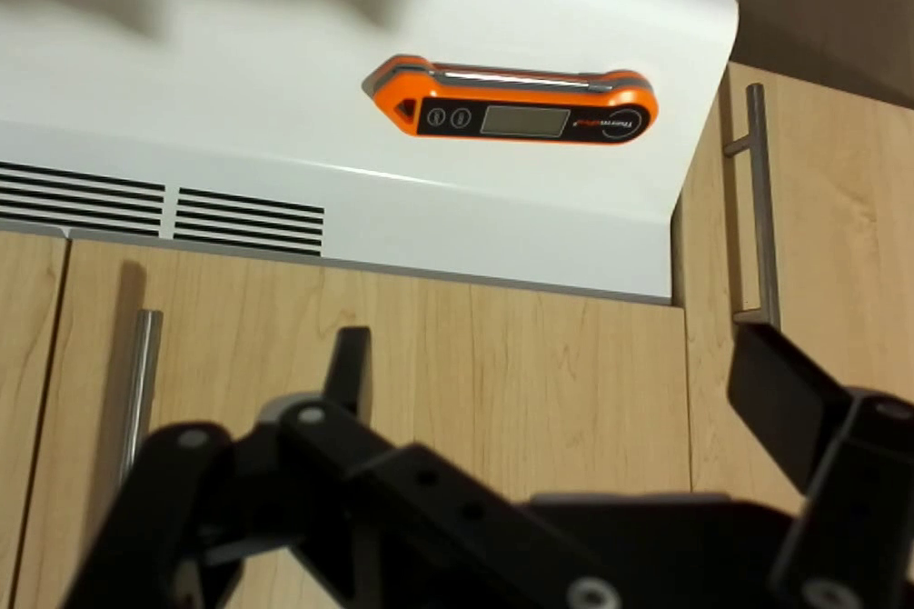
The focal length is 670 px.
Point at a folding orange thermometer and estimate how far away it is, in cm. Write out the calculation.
Pixel: (442, 98)
Opposite edges: (507, 138), (512, 70)
Size in the image = √((512 - 507)² + (138 - 70)²) = 68 px
Actual size ≈ 3.6 cm
Distance from the camera = focal length · actual size / size in the image = 670 · 3.6 / 68 = 35.5 cm
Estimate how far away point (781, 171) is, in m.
0.519
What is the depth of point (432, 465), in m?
0.094
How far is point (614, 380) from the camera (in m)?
0.436
